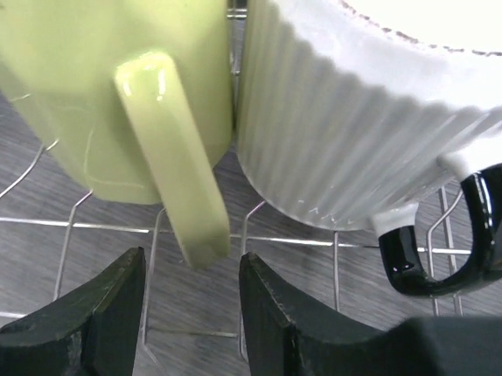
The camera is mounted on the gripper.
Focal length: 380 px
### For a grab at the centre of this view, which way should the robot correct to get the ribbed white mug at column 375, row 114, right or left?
right

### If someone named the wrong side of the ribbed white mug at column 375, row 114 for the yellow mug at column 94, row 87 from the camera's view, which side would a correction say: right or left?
left

